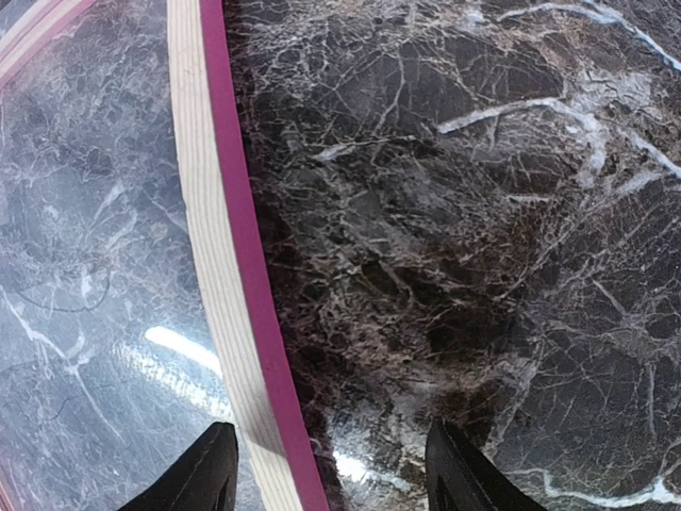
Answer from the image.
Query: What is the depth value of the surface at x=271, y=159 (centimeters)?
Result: 11.7 cm
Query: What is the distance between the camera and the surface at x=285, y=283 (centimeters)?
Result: 11.7 cm
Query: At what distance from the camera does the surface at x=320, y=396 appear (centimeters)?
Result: 11.6 cm
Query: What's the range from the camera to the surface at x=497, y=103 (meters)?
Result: 0.099 m
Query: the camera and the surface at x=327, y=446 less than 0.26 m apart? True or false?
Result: true
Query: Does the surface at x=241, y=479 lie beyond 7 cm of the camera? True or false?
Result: true
